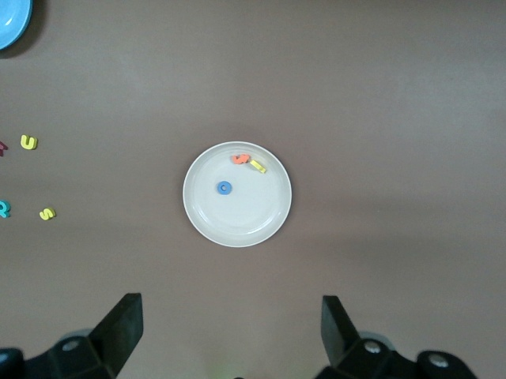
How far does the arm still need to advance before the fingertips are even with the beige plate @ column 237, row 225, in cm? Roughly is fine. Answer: About 42 centimetres
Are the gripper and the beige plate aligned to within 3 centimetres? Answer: No
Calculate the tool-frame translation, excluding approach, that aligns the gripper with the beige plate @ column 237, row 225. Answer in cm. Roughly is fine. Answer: Left: 2 centimetres and down: 6 centimetres
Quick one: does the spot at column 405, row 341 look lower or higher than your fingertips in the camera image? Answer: Lower
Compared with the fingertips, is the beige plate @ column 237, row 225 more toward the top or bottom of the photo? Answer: Top
